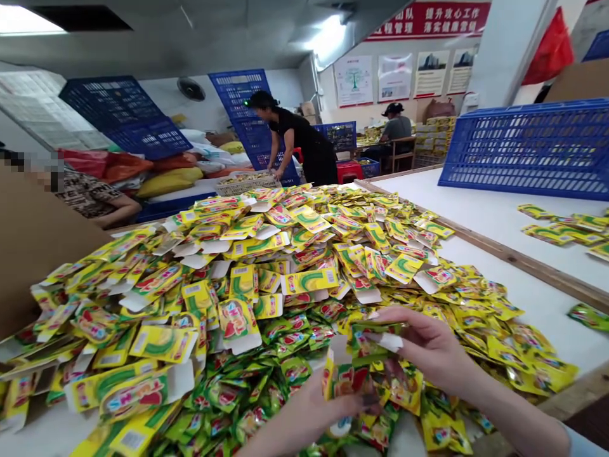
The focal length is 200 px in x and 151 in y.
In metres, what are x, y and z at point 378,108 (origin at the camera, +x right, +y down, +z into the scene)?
(1.524, -3.242, 3.843)

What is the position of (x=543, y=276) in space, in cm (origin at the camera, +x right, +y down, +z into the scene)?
(57.7, 15.3, 39.8)

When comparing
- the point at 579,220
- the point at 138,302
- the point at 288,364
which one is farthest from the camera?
the point at 579,220

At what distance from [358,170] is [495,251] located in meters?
1.94

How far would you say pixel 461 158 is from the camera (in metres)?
0.87

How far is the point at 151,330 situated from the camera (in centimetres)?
40.4

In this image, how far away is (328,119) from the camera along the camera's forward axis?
3964mm

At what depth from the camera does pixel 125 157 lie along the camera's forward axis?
2311 mm

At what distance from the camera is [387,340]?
192 millimetres

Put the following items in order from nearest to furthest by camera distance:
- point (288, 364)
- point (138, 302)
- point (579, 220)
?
point (288, 364)
point (138, 302)
point (579, 220)

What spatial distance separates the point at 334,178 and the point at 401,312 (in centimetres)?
215.8

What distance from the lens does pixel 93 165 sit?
6.947 ft

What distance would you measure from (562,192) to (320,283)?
118.3 cm

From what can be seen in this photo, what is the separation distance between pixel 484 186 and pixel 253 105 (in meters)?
1.71

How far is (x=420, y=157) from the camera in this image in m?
2.97

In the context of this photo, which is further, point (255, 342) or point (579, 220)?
point (579, 220)

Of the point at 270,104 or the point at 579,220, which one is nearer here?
the point at 579,220

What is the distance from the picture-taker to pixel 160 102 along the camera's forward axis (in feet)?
13.83

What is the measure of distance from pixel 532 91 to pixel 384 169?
1991 millimetres

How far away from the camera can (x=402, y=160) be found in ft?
10.56

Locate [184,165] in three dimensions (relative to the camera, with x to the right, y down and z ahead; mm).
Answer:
(-1401, -1008, 2612)

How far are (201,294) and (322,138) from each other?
1940mm
